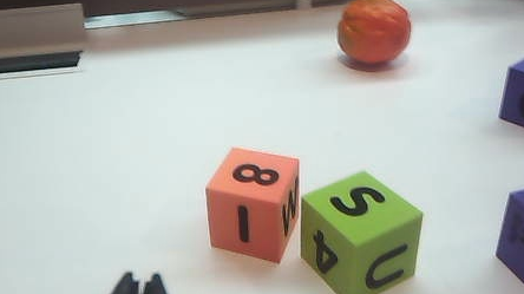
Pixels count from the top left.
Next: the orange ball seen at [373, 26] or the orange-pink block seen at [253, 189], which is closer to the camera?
The orange-pink block.

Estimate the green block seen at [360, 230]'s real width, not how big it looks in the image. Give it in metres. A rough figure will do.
Approximately 0.08 m.

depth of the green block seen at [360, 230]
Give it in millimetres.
Approximately 306 mm.

